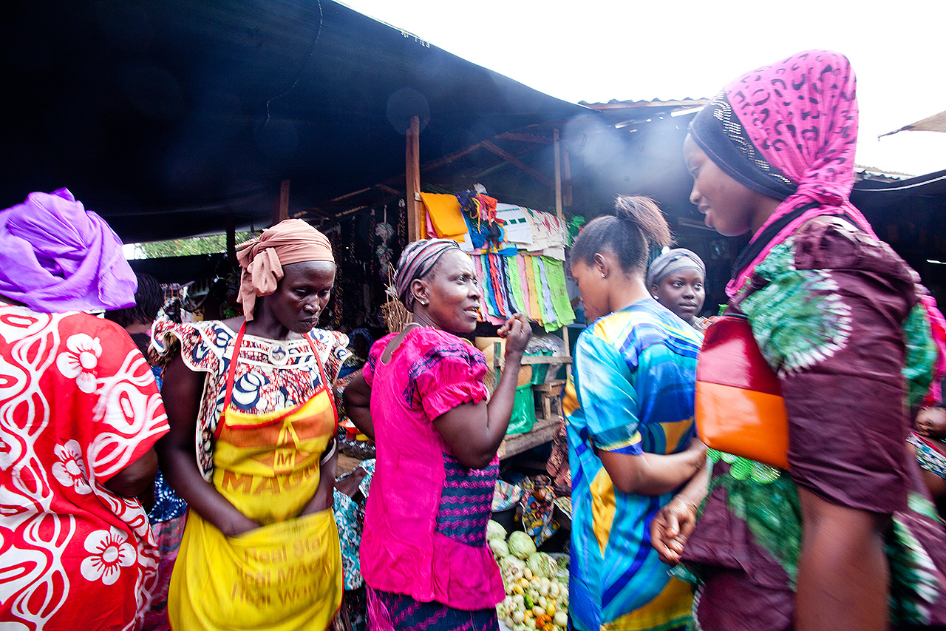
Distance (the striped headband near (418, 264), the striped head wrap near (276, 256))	12.8 inches
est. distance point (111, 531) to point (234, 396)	13.2 inches
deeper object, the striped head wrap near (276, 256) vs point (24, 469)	the striped head wrap near (276, 256)
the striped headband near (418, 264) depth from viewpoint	50.5 inches
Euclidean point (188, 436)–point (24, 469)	10.4 inches
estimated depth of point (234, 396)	43.3 inches
